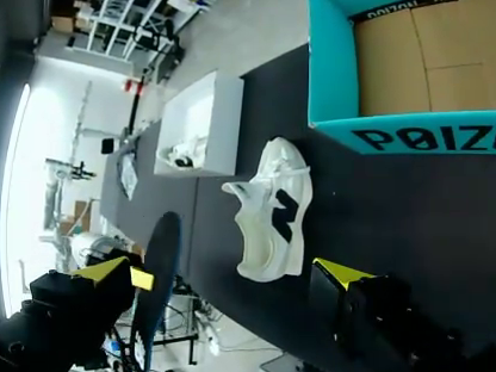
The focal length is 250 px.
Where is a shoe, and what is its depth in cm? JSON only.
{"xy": [271, 219], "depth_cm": 43.5}
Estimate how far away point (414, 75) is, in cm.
30.5
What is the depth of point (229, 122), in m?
0.685
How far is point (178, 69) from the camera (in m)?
3.536
